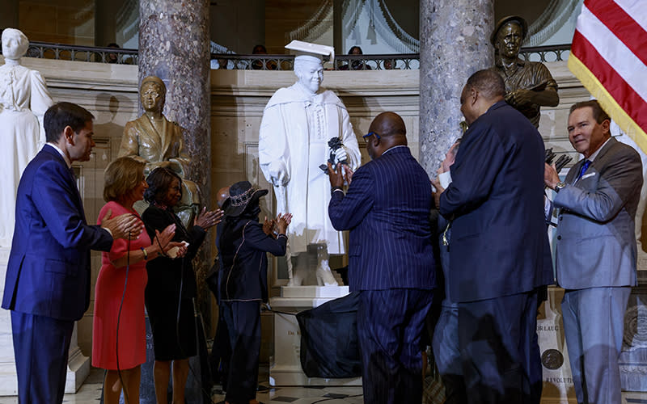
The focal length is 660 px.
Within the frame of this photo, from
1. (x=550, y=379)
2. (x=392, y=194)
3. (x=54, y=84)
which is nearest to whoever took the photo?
(x=392, y=194)

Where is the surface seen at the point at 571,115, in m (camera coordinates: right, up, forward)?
(1.45, 0.50, 3.85)

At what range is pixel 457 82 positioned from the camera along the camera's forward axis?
6.86 meters

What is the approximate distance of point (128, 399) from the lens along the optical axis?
3.41 m

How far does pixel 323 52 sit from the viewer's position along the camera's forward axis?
6.21m

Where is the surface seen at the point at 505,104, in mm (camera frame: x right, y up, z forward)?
(853, 458, 3088)

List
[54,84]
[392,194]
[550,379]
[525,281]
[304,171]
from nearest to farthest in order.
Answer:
[525,281]
[392,194]
[550,379]
[304,171]
[54,84]

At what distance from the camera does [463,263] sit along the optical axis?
2.99 meters

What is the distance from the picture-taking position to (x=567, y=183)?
367cm

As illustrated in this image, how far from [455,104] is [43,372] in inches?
199

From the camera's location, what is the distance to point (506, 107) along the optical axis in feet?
10.1

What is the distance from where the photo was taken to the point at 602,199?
352cm

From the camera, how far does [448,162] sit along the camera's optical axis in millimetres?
3457

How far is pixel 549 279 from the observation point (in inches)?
118

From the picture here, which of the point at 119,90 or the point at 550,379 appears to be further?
the point at 119,90

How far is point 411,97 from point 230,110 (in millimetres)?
2228

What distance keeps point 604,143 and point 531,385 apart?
150 cm

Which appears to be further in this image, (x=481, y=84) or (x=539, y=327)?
(x=539, y=327)

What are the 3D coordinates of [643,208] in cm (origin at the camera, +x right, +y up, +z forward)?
(297, -6, 609)

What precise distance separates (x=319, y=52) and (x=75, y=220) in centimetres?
384

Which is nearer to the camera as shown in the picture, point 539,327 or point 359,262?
point 359,262

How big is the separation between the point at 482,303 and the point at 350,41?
30.4 ft

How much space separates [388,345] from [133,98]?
215 inches
